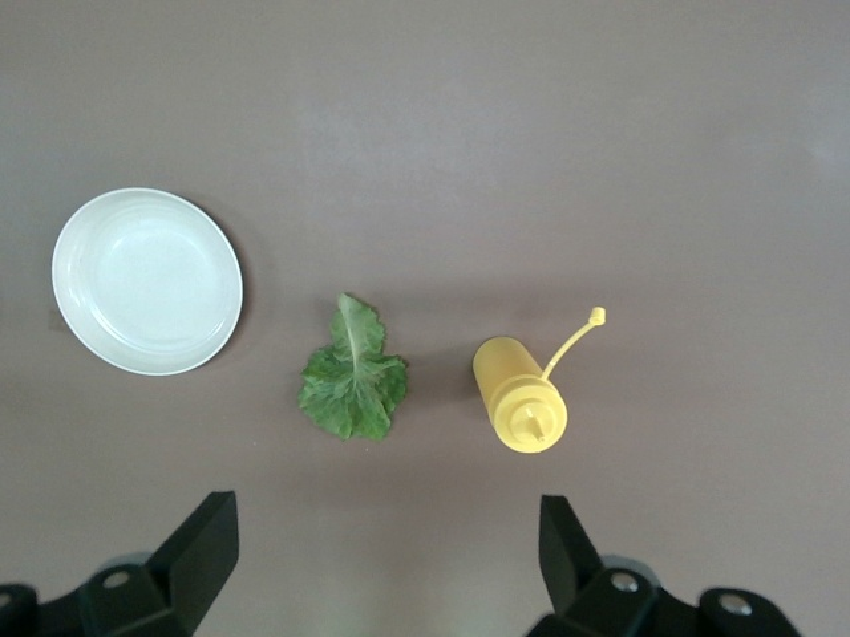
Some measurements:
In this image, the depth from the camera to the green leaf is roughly 57 centimeters.
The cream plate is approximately 20 centimeters in width.
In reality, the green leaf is 11 centimeters wide.
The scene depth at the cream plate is 55 centimeters.
